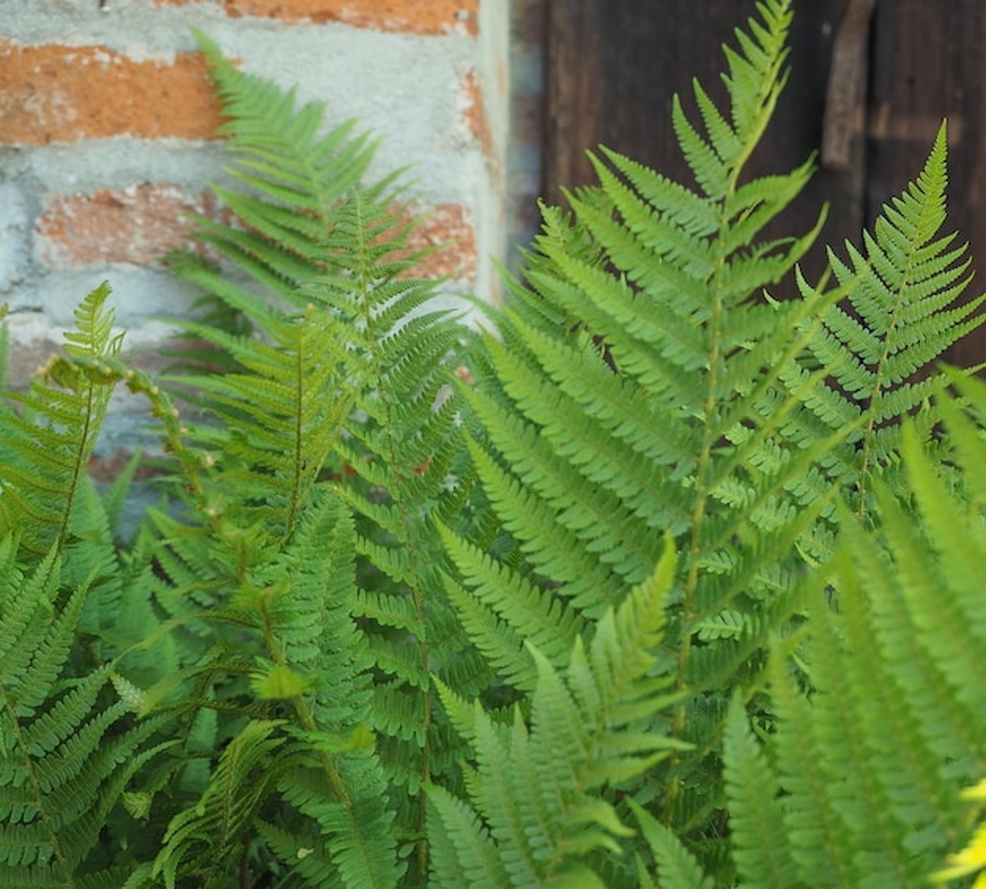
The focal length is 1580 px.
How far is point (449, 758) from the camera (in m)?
0.817
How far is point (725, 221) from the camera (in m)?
0.727
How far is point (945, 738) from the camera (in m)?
0.616
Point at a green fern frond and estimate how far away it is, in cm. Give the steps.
Position in the image: (563, 754)
Endpoints: (484, 870), (673, 555)
Span in pixels = √((673 - 484)² + (870 - 555)²) = 367 px
Actual span ≈ 15.7 cm
Distance = focal length × actual span / span in pixels = 1580 × 15.7 / 367 = 67.6 cm
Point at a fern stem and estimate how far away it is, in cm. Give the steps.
Position in the image: (404, 539)
Endpoints: (361, 204), (427, 870)
Span in pixels = √((427 - 361)² + (870 - 204)²) = 669 px
Actual span ≈ 36.9 cm
Distance = focal length × actual span / span in pixels = 1580 × 36.9 / 669 = 87.1 cm
